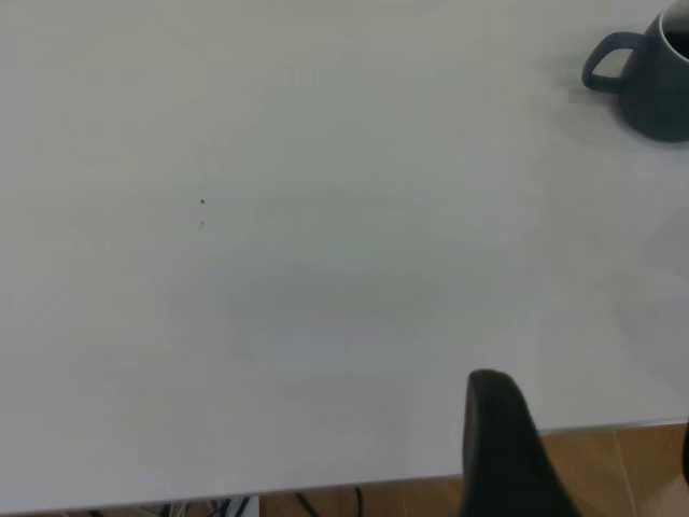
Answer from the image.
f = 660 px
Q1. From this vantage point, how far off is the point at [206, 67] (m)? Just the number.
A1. 0.610

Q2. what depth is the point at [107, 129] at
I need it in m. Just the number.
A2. 0.584

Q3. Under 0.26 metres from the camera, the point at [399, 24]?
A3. no

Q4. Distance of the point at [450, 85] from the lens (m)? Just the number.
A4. 0.591

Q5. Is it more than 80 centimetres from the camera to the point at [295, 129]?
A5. no

